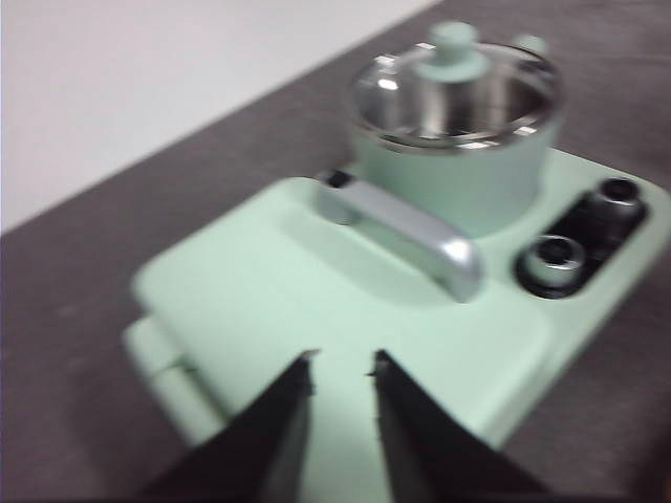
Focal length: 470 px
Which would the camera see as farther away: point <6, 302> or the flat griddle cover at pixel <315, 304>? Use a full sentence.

Comparing the flat griddle cover at pixel <315, 304> and point <6, 302>, the more distant object is point <6, 302>.

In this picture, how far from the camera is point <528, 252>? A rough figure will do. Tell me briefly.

The picture puts point <528, 252> at a depth of 33 cm.

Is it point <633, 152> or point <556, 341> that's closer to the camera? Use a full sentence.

Comparing point <633, 152> with point <556, 341>, the nearer to the camera is point <556, 341>.

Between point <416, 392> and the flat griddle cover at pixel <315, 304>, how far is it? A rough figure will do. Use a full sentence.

The Euclidean distance from the flat griddle cover at pixel <315, 304> to point <416, 392> measures 21 cm.

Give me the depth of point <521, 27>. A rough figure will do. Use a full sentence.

In this image, the depth of point <521, 27> is roughly 75 cm.

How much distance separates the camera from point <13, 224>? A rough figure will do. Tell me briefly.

The depth of point <13, 224> is 58 cm.

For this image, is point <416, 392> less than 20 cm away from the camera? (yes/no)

Yes.

